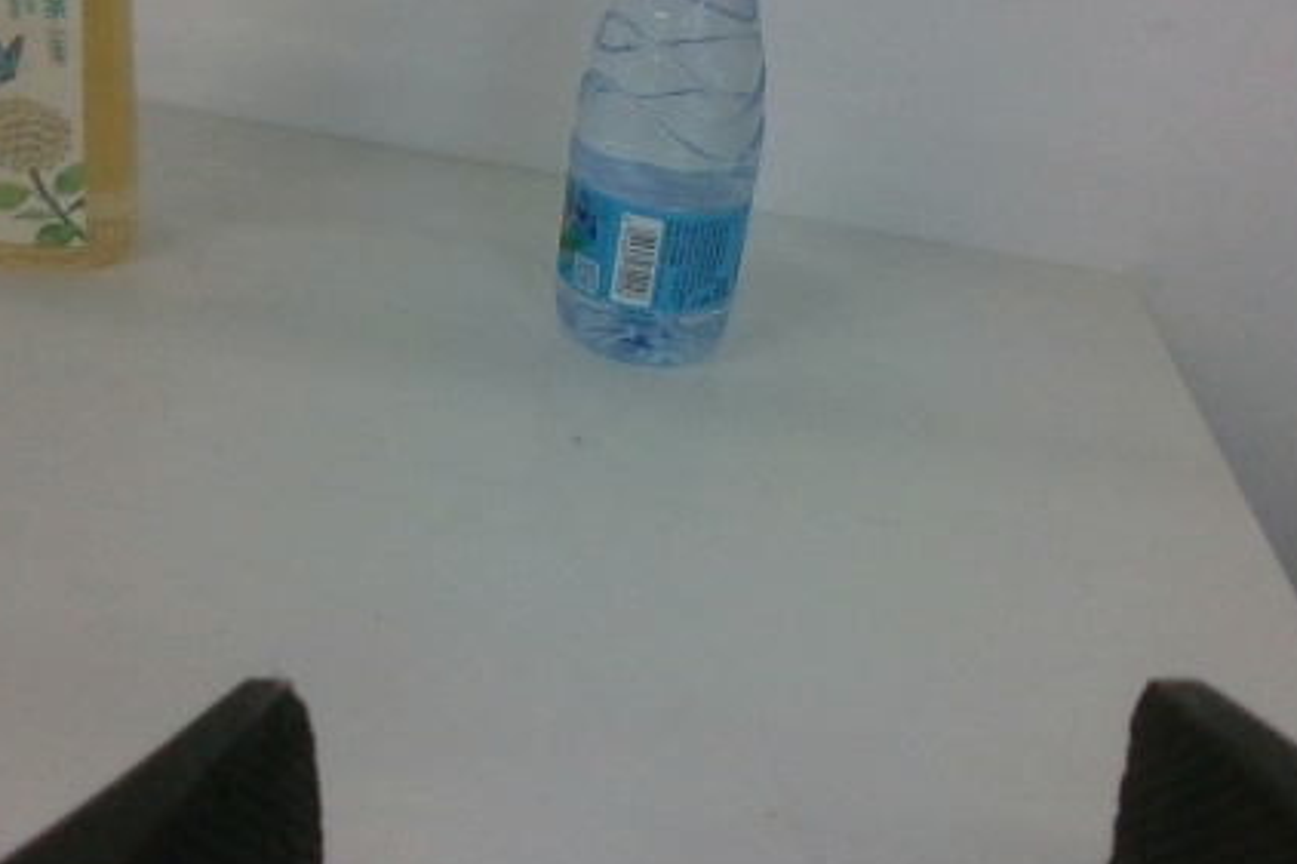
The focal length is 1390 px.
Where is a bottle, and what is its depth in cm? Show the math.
Location: (671, 87)
Endpoints: (579, 95), (763, 126)
Size in pixels = sqrt((763 - 579)^2 + (126 - 95)^2) = 187 px
Physical size ≈ 6.2 cm
Depth = focal length * physical size / size in pixels = 1390 * 6.2 / 187 = 46.1 cm
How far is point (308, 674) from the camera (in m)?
0.338
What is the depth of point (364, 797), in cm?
30.7
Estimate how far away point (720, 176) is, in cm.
46.2
